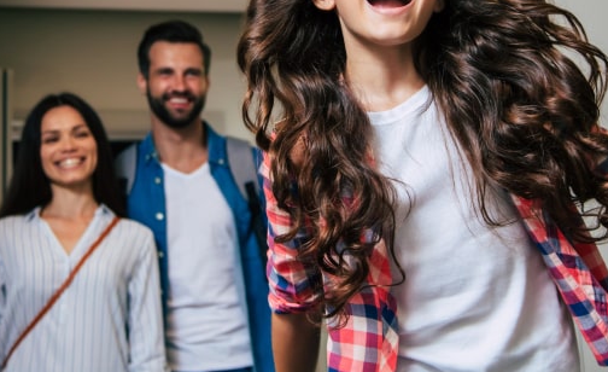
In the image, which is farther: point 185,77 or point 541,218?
point 185,77

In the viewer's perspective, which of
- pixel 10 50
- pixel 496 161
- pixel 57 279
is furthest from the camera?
pixel 10 50

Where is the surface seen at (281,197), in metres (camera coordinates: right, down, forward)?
(-0.03, 0.01, 1.27)

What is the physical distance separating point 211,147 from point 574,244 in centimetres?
149

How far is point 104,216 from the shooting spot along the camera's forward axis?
255cm

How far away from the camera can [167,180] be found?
8.77 ft

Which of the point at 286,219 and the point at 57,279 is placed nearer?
the point at 286,219

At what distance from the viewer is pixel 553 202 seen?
4.16ft

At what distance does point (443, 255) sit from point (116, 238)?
53.1 inches

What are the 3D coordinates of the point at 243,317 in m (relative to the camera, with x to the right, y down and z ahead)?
(-0.14, 0.30, 2.55)

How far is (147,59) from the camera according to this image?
277 centimetres

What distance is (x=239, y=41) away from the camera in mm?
1478

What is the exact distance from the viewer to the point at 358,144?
1294 millimetres

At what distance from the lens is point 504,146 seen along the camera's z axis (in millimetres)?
1276

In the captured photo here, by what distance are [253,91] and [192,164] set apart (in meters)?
1.29

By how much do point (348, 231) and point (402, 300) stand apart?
12 cm

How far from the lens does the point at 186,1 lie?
5.14 m

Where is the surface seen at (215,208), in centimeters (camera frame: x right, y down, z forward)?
(-21, 5, 261)

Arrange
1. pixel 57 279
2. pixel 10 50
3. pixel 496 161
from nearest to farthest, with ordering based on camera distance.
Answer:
pixel 496 161 → pixel 57 279 → pixel 10 50

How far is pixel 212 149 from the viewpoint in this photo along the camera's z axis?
8.84 feet

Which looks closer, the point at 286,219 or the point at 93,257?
the point at 286,219

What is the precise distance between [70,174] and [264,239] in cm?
48

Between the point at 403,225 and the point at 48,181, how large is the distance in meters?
1.55
